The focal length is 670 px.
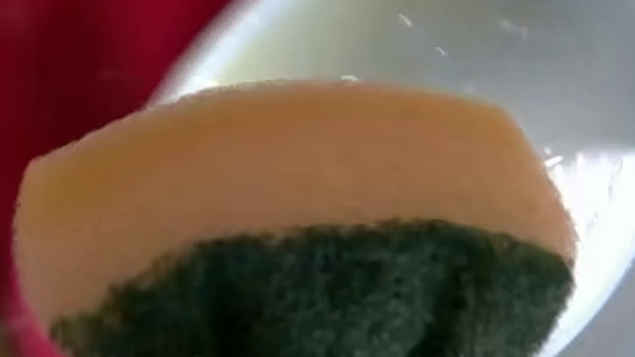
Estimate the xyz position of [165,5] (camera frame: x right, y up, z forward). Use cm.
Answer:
(-2.8, 3.2, 12.6)

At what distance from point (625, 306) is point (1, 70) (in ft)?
0.61

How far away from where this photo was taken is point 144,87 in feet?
0.43

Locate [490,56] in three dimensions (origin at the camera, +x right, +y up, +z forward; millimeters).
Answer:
(40, 28, 154)

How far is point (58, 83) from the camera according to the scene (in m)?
0.13

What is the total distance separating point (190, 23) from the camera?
129 mm

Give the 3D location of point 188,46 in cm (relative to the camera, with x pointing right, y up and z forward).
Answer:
(-2.5, 2.6, 13.1)

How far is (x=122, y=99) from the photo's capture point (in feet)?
0.43

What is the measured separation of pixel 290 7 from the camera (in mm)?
134

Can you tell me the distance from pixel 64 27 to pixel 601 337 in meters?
0.18

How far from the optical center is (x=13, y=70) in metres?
0.12

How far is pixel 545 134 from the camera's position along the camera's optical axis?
0.17 m

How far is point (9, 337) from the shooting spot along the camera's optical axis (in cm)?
14.6

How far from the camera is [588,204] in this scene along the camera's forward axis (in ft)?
0.61
